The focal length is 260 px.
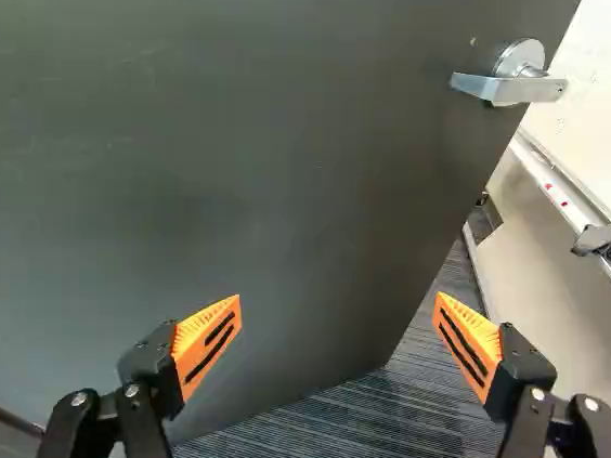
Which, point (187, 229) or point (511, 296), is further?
point (511, 296)

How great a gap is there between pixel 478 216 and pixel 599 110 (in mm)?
1195

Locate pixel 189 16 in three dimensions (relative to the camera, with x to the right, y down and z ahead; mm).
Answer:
(-96, -177, 231)

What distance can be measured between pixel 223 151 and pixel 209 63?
3.29 inches

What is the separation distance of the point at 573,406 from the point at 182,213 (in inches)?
14.81

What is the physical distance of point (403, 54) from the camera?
290mm

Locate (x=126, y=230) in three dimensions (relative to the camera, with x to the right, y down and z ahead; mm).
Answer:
(-217, 2, 336)

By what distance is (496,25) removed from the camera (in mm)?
295

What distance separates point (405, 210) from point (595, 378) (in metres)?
0.827

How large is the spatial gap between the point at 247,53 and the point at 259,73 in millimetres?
18

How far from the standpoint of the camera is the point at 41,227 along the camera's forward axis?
30.9 cm

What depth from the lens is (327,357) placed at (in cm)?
74.7

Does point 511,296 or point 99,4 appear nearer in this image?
point 99,4

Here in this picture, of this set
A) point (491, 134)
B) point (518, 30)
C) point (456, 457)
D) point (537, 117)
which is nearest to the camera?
point (518, 30)

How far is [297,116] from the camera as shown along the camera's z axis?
0.304 meters

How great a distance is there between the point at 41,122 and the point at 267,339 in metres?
0.503

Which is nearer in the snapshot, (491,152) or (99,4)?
(99,4)

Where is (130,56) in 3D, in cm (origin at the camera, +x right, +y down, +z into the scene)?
(-14.8, -14.6, 23.9)

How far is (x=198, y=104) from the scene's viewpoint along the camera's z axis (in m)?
0.274

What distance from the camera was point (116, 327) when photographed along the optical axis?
43.0cm

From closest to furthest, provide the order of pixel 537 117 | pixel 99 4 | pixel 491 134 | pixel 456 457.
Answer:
pixel 99 4, pixel 491 134, pixel 456 457, pixel 537 117

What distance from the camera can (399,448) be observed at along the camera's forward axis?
0.773 m

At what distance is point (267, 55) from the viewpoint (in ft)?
0.860
